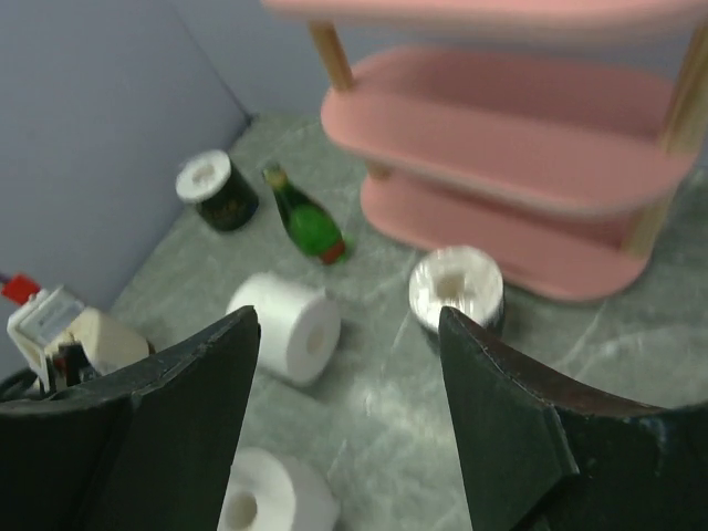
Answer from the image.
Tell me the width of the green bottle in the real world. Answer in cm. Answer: ~5.4 cm
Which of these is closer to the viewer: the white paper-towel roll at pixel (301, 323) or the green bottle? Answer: The white paper-towel roll
